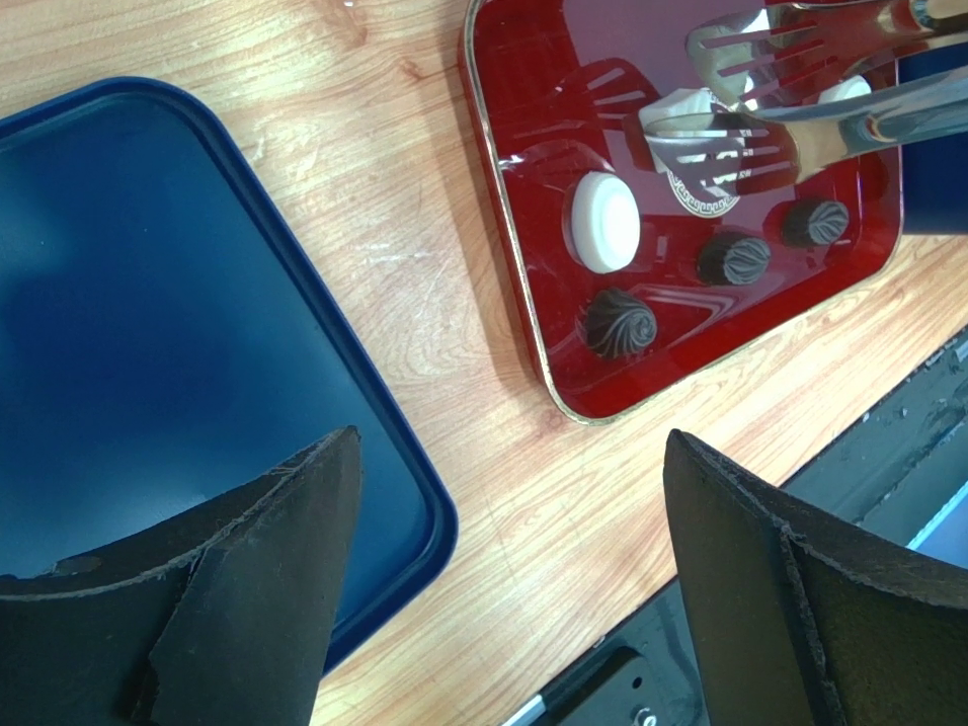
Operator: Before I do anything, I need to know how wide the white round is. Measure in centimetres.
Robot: 2.9 centimetres
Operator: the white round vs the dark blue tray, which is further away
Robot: The white round
